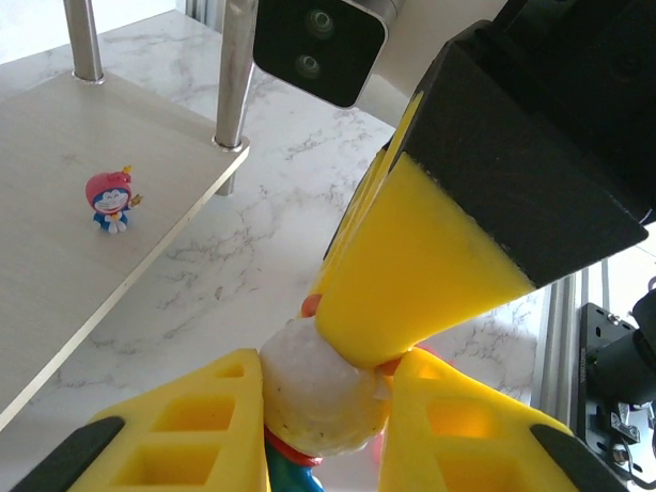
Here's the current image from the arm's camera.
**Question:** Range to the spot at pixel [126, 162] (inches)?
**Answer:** 14.3 inches

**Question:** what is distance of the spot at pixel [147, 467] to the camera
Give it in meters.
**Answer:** 0.059 meters

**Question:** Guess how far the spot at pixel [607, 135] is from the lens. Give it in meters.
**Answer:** 0.093 meters

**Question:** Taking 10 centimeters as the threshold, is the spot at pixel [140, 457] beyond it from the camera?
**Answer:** no

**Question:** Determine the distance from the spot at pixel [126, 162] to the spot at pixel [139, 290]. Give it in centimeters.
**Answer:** 11.3 centimeters

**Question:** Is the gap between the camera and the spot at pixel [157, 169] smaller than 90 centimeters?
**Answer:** yes

